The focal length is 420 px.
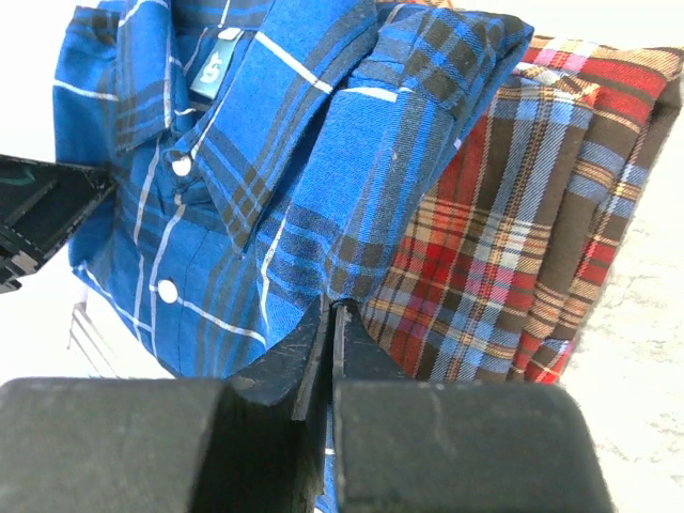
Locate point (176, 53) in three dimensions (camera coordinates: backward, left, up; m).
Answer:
(-0.214, 0.089, 0.103)

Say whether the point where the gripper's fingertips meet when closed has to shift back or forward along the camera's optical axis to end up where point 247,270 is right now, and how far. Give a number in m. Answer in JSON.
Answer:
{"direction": "forward", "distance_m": 0.053}

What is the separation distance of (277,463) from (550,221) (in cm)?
16.0

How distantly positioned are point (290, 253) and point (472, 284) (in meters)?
0.092

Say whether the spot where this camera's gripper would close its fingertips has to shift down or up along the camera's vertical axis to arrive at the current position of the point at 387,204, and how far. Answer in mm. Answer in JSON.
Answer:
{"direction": "up", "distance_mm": 34}

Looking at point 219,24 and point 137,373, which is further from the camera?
point 137,373

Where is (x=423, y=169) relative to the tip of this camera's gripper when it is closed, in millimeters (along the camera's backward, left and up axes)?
(18, -28, 45)

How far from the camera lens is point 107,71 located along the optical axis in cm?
24.1

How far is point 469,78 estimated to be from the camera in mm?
130

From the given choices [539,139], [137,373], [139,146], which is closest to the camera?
[539,139]

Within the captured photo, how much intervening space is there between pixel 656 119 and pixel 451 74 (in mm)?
110

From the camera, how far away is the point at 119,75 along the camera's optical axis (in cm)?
22.9

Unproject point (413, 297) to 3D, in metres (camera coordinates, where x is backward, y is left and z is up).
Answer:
(-0.219, -0.033, -0.023)

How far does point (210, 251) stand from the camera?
214 mm

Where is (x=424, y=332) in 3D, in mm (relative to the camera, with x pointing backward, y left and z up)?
(-212, -37, -40)

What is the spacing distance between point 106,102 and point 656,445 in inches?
13.16

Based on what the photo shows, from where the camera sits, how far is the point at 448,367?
0.201 m

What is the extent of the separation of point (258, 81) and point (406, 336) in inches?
5.49

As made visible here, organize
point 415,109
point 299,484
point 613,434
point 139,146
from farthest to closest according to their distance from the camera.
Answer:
point 139,146 > point 613,434 > point 415,109 > point 299,484

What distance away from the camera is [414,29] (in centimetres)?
13.4

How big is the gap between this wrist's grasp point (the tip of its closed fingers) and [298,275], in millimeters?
18

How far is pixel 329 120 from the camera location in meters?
0.147

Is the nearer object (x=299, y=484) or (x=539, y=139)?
(x=299, y=484)

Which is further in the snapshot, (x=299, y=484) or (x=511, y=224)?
(x=511, y=224)

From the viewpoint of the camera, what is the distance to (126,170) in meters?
0.246

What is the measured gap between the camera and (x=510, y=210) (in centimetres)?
18.1

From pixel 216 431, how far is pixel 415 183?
10.8 cm
